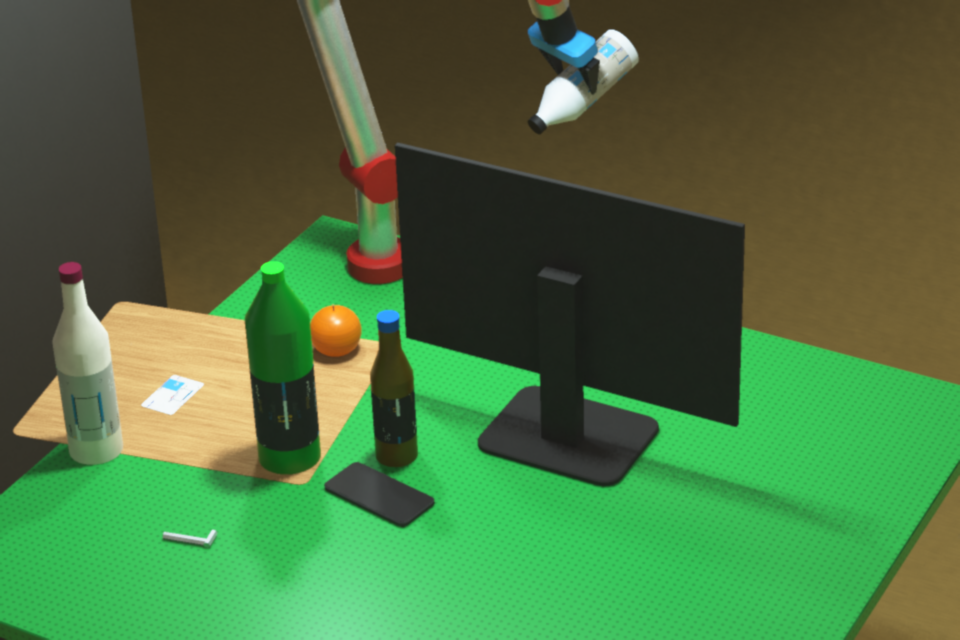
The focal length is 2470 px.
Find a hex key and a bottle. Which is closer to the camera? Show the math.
Hex key: pixel (191, 539), depth ≈ 329.3 cm
Bottle: pixel (574, 88), depth ≈ 385.3 cm
Depths: 329.3 < 385.3
Closer: hex key
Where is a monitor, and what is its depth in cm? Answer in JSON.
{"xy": [572, 305], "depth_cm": 330.4}
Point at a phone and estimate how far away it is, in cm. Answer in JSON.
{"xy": [379, 494], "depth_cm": 336.2}
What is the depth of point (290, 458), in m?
3.40
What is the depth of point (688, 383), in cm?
331.2
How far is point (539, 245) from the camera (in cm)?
331.3
